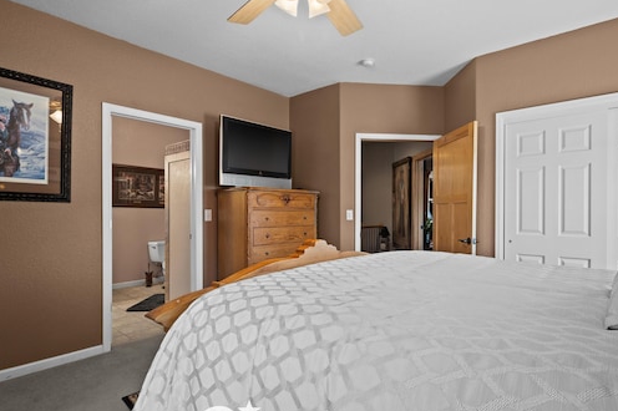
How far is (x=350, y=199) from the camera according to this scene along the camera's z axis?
3964mm

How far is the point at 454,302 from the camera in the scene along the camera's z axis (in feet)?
3.17

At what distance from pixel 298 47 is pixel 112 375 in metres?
2.99

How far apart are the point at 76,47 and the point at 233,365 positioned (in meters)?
3.07

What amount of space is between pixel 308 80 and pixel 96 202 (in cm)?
238

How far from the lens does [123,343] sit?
10.5 feet

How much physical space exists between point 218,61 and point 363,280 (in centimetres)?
300

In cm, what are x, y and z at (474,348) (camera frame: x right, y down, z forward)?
(33, 29, 66)

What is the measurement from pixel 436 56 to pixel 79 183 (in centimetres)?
326

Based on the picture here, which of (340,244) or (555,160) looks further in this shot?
(340,244)

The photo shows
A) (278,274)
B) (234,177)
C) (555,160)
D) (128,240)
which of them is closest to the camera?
(278,274)

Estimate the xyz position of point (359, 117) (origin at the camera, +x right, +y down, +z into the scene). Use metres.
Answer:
(0.59, -0.99, 3.93)

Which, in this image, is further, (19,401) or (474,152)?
(474,152)

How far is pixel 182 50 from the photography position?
129 inches

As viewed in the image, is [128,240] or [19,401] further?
[128,240]

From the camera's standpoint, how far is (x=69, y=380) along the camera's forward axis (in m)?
2.51

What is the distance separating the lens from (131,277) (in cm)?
564

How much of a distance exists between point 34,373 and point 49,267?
75cm

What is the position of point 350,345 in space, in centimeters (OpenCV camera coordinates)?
(9, 30, 73)

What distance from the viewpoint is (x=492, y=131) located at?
309 cm

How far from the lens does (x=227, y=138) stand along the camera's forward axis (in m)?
3.66

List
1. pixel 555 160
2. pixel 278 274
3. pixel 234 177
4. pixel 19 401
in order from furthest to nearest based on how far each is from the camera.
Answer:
pixel 234 177, pixel 555 160, pixel 19 401, pixel 278 274

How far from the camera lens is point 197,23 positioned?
110 inches
